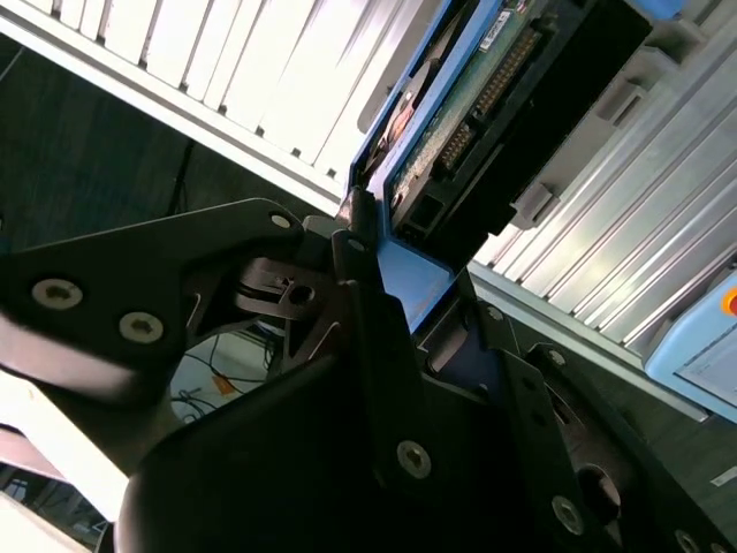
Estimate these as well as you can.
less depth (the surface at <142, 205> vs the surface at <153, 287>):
surface at <153, 287>
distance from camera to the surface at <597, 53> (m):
0.109
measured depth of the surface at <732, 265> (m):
0.452
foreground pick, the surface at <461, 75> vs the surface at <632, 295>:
surface at <461, 75>
